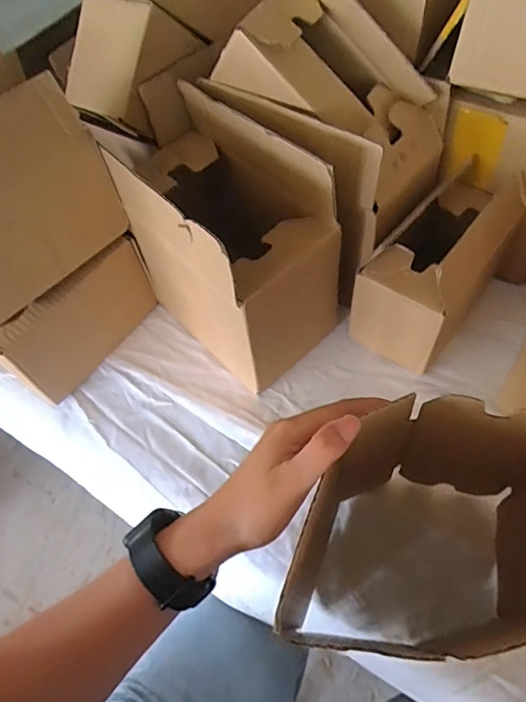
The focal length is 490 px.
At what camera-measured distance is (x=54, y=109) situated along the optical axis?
0.425 metres

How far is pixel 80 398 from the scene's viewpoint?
567mm

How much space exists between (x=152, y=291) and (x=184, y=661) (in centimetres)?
40.8

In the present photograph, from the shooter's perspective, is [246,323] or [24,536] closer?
[246,323]

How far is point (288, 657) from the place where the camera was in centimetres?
54.8

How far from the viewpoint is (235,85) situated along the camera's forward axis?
477mm

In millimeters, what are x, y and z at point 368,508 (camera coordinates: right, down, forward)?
(100, 150, 471)

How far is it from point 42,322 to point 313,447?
36.7 centimetres

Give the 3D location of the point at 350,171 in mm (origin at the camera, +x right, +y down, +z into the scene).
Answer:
(82, -168, 462)

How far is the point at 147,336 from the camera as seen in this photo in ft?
1.984

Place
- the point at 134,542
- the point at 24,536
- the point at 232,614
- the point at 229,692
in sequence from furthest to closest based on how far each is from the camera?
the point at 24,536
the point at 232,614
the point at 229,692
the point at 134,542

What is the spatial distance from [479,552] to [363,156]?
1.210ft

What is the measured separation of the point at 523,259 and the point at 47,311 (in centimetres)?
53.0

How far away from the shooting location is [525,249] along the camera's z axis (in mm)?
557

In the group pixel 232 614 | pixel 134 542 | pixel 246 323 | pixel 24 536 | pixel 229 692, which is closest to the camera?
pixel 134 542

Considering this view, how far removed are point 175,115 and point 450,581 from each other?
553 millimetres

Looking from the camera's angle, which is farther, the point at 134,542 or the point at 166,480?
the point at 166,480

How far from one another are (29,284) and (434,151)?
425 mm

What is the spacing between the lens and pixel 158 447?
0.524 m

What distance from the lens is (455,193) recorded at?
0.543 metres

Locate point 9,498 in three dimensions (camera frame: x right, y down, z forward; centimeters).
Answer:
(-57.9, 33.7, 112.8)

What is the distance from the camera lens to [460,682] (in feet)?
1.319
